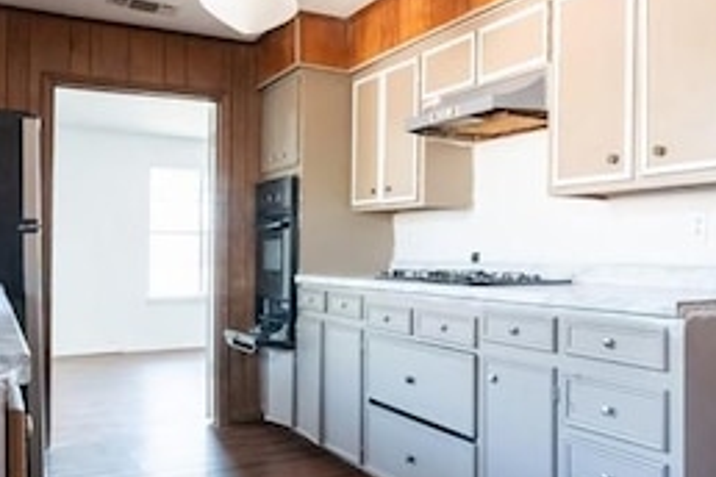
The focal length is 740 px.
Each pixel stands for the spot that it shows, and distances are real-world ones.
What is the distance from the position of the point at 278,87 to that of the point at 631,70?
283 cm

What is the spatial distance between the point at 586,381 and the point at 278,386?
2.74m

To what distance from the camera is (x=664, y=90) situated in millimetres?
2389

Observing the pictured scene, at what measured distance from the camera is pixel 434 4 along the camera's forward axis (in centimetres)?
373

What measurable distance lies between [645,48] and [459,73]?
47.3 inches

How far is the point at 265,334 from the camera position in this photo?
15.3 ft

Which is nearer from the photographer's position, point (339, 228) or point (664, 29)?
point (664, 29)

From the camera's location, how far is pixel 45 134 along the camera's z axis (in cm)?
461

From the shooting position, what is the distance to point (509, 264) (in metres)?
3.71

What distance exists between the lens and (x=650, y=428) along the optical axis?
201cm

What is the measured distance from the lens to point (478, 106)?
3192 mm

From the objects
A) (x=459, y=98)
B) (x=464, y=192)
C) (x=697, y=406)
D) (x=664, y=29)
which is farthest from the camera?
(x=464, y=192)

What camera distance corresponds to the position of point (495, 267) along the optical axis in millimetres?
3811

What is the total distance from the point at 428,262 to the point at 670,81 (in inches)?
87.4

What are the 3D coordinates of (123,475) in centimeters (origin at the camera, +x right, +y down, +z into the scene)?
(-112, 117, 378)

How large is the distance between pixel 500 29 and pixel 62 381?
198 inches

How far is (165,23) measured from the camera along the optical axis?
483 centimetres

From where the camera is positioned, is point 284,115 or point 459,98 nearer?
point 459,98

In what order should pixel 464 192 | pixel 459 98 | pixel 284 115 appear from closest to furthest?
pixel 459 98 → pixel 464 192 → pixel 284 115

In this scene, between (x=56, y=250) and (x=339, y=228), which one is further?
(x=56, y=250)

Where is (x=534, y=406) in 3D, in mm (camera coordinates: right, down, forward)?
(615, 572, 2461)

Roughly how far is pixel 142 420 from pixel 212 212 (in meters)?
1.44

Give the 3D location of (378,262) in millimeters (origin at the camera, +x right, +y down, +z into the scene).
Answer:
(164, 149, 4743)
